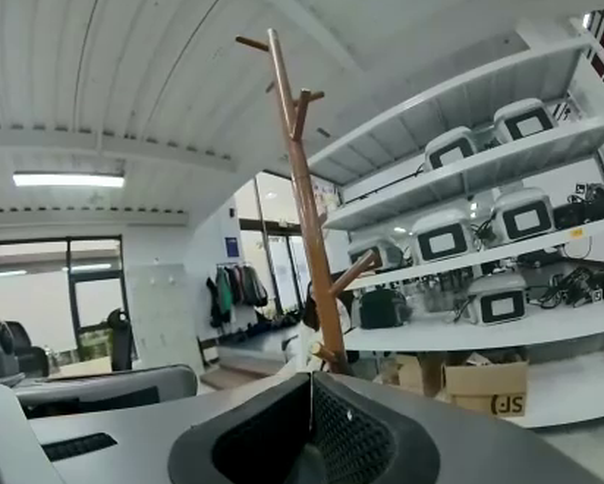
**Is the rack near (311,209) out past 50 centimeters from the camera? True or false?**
False

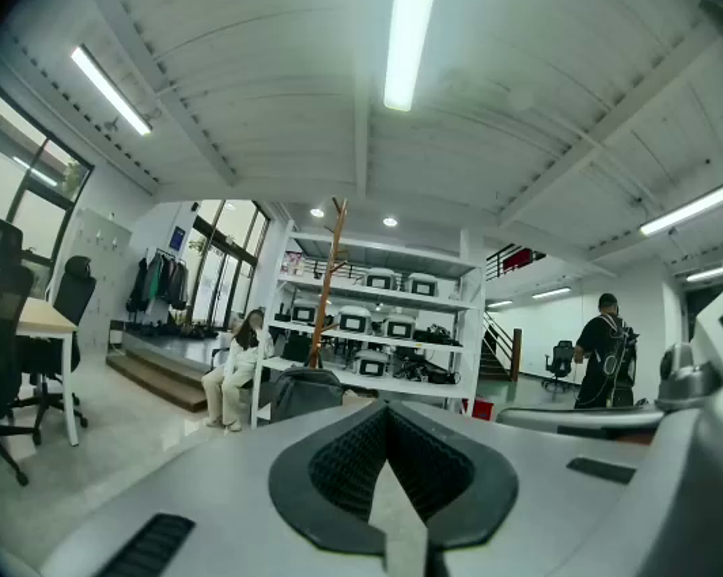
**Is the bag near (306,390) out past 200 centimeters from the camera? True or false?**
False

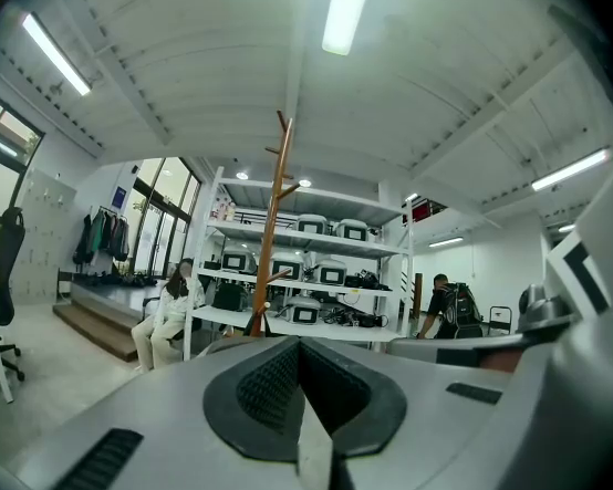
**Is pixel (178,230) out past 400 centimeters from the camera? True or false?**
True

